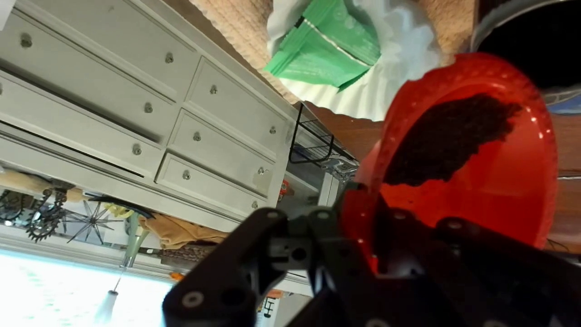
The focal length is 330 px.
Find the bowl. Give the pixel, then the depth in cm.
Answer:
(504,190), 18.2 cm

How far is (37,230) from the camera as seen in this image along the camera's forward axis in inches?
60.77

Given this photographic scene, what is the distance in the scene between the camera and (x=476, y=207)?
190 millimetres

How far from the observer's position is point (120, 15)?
4.760 ft

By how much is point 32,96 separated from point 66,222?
2.645 ft

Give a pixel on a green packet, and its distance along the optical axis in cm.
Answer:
(331, 46), 27.3 cm

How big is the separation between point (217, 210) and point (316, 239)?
1771mm

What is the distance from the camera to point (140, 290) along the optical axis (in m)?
2.036

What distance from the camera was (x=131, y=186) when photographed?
149.2 centimetres

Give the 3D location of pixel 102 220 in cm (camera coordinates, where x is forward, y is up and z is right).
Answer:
(174.6, -29.3, -99.7)

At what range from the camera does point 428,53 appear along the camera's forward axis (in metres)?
0.220

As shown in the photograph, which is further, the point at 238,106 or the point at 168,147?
the point at 238,106

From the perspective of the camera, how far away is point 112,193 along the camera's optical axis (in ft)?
4.731

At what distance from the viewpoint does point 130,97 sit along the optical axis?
1474 millimetres

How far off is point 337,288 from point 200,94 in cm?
176.7

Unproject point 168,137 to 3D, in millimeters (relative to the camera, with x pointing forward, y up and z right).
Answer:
(1594, 128, -598)

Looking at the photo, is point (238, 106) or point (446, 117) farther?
point (238, 106)

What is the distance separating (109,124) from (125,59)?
305 mm

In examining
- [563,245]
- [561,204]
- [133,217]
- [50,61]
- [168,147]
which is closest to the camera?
[561,204]
